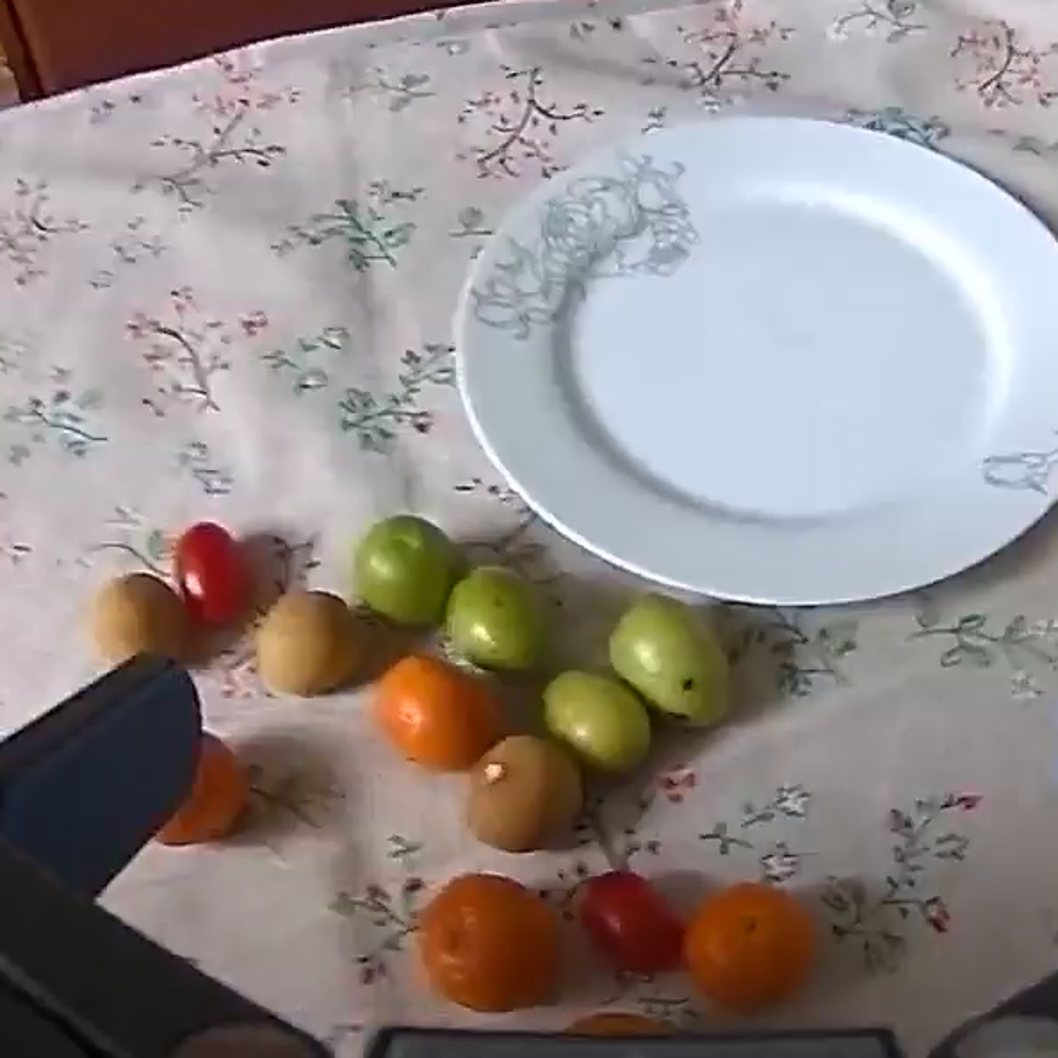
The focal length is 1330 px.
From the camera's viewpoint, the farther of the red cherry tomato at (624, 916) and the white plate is the white plate.
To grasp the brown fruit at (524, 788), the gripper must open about 2.7 centimetres.
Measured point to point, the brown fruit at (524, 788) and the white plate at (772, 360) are 16.9 centimetres apart.
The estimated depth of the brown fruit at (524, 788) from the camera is 30.9 centimetres.
